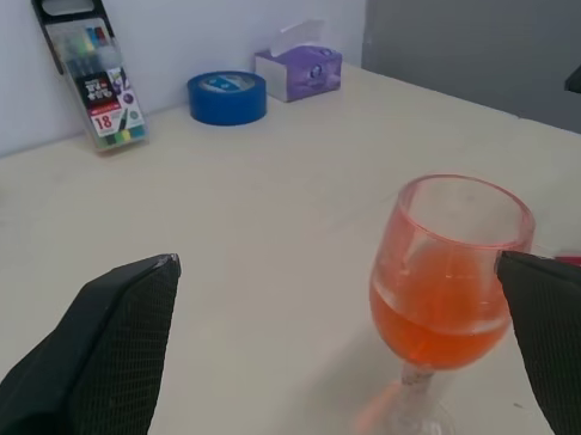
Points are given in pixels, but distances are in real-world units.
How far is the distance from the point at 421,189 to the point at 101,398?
0.520ft

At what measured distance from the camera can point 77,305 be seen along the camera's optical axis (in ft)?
0.245

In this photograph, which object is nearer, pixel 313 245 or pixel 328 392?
pixel 328 392

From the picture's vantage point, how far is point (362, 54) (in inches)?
41.47

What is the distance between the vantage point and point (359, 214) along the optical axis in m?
0.506

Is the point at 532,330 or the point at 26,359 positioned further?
the point at 532,330

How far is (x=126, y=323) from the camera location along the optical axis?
0.075m

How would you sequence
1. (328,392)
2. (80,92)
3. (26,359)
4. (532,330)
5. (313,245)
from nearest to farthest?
(26,359) → (532,330) → (328,392) → (313,245) → (80,92)

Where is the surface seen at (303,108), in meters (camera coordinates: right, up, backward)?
(0.021, 0.178, -0.775)

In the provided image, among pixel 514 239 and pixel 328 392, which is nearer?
pixel 514 239

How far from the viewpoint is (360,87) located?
864 millimetres

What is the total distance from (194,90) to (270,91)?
0.153 meters

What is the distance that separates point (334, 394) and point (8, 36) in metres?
0.553

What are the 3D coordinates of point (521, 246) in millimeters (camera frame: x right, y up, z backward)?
(90, -11, -181)

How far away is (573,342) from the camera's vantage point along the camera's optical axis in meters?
0.076

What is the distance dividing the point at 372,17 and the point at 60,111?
2.146 ft

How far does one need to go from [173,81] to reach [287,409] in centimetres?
58.2

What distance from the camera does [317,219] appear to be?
0.497 metres

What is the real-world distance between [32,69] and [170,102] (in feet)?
0.680

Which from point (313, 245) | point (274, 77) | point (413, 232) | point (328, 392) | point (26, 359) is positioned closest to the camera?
point (26, 359)

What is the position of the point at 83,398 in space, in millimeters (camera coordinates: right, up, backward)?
(-27, -23, -61)

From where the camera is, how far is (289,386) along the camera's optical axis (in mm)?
325

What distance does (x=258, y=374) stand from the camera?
333mm
